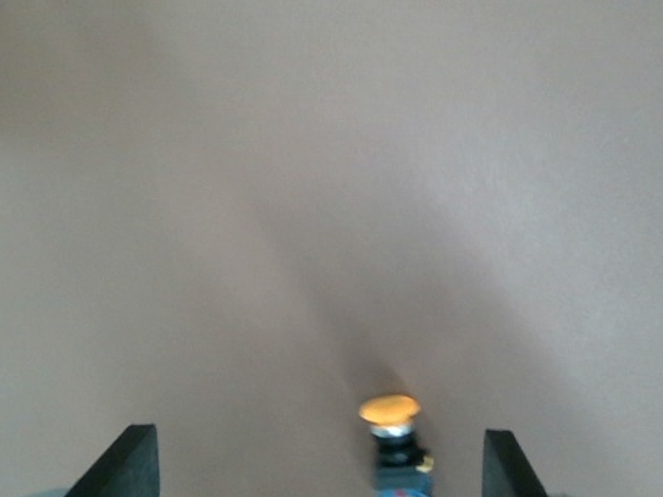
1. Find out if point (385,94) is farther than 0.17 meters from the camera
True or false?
true
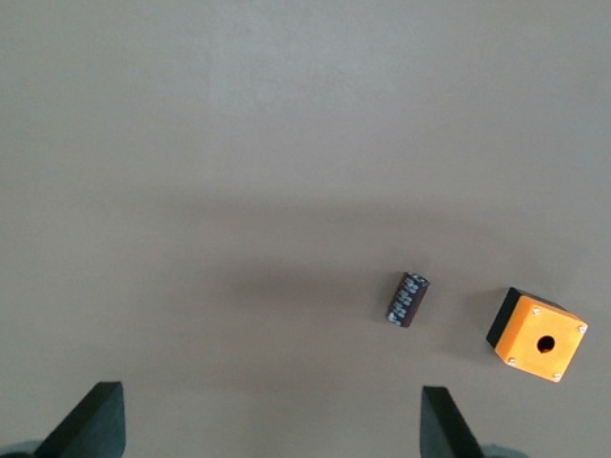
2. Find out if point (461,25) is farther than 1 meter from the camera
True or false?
false
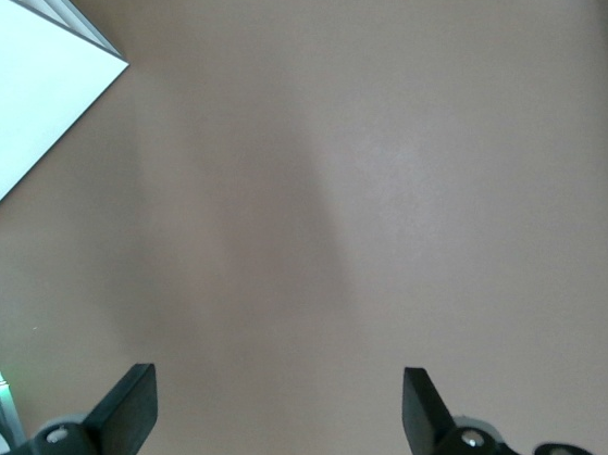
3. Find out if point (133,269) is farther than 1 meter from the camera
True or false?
false
